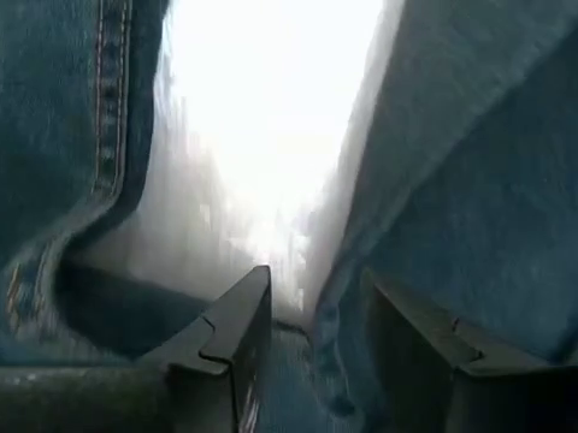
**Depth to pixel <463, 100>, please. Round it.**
16 cm.

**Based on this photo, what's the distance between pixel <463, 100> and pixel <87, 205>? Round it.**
16 cm.

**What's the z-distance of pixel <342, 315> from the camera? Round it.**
17 cm.

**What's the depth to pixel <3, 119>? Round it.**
15 cm.

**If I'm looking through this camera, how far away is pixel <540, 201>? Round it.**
17 cm.

